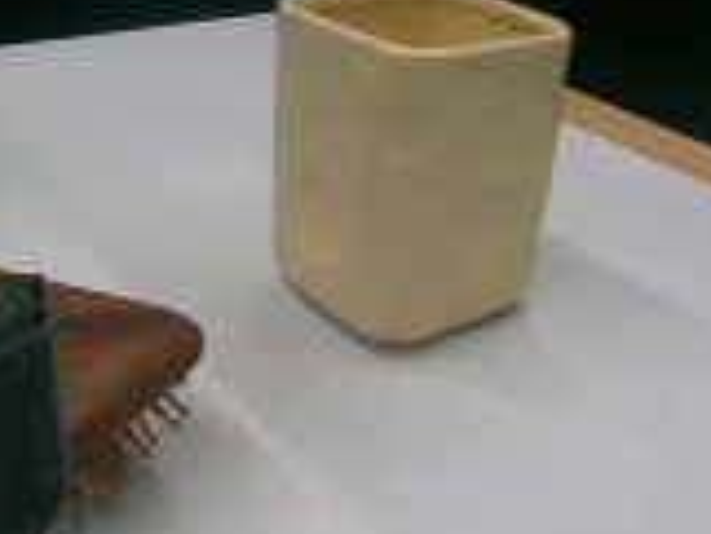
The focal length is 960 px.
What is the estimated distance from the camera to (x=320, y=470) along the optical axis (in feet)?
0.940

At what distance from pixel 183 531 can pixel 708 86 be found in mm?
1564

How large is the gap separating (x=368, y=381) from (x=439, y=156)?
0.080m

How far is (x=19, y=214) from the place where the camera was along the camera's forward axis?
417 millimetres

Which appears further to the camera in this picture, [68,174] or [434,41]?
[68,174]

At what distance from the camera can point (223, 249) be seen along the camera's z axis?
0.402 metres

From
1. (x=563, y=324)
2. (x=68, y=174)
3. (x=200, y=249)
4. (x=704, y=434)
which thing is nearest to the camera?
(x=704, y=434)

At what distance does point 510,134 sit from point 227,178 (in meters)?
0.185

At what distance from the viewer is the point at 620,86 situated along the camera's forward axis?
173.5cm

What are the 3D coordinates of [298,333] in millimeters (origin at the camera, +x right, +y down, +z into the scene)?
(-20, 24, 350)

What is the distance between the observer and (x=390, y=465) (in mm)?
289

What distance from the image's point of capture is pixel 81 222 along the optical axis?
1.354 feet

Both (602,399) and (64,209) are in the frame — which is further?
(64,209)

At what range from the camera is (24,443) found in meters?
0.082

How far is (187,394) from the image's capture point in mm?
314

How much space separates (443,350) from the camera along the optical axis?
343 millimetres

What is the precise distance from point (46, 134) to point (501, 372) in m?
0.280

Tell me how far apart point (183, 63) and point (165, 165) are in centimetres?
15.4

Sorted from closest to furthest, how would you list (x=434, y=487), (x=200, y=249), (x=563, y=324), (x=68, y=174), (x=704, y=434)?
(x=434, y=487) < (x=704, y=434) < (x=563, y=324) < (x=200, y=249) < (x=68, y=174)

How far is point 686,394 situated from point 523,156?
3.95 inches

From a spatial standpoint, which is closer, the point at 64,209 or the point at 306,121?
the point at 306,121

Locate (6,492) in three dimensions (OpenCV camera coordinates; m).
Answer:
(-0.028, 0.018, 0.080)

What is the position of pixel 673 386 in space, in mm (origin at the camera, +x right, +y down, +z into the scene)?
(112, 42, 331)
